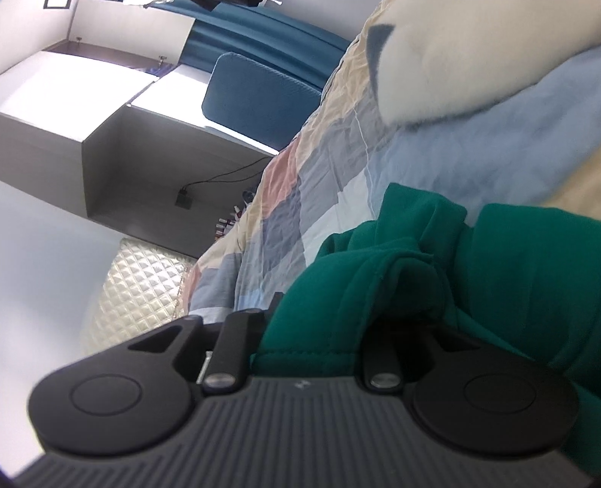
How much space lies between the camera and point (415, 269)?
83 millimetres

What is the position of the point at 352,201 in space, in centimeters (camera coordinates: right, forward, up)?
(5.6, 30.0, 4.6)

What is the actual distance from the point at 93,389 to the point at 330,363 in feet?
0.198

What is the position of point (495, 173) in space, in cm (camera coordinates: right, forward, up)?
(11.2, 13.0, 4.0)

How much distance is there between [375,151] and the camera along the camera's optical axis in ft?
0.913

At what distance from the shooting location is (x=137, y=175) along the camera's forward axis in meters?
1.338

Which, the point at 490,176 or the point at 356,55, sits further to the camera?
the point at 356,55

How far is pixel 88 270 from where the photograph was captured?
3.314 ft

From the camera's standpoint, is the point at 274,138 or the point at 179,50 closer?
the point at 274,138

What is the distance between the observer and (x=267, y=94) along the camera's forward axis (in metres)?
1.048

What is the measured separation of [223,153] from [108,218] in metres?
0.656

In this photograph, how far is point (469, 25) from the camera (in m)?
0.127

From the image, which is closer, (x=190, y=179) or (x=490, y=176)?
(x=490, y=176)

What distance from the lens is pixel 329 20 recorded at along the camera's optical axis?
5.327ft

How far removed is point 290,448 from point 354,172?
0.304 metres

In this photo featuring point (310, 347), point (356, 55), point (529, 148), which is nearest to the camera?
point (310, 347)

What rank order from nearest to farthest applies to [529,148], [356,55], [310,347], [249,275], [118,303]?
[310,347], [529,148], [356,55], [249,275], [118,303]

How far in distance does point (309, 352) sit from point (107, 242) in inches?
55.03

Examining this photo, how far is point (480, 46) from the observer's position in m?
0.124

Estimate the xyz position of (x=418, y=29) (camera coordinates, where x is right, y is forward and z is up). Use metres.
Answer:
(0.100, 0.174, 0.184)

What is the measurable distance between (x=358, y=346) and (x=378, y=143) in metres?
0.254

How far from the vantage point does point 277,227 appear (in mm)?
541

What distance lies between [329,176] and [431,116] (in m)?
0.199
